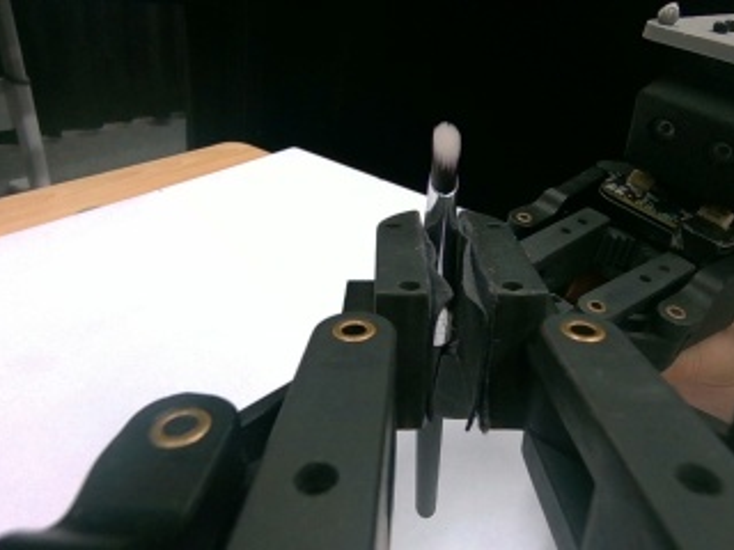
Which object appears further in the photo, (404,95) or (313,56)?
(313,56)

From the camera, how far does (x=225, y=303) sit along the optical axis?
352mm

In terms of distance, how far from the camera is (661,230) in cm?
16.1

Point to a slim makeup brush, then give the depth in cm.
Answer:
(434,230), 11.1 cm

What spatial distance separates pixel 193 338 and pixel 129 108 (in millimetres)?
2358

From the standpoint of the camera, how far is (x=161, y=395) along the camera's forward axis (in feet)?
0.904

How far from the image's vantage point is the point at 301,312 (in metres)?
0.354

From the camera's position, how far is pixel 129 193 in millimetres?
501

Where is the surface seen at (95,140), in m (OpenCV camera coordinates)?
(-1.151, -0.571, 2.197)

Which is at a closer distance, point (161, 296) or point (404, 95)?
point (161, 296)

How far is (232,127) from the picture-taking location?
1.436 m

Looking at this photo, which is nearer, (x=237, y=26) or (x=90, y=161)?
(x=237, y=26)

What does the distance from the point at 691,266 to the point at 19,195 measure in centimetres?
52.8

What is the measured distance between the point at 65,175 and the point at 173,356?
189.8 centimetres

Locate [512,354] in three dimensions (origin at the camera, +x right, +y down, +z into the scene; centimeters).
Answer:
(2.5, 1.4, 8.5)

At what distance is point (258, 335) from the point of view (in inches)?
12.91

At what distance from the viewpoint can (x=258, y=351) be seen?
0.315 metres

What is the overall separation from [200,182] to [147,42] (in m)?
2.122
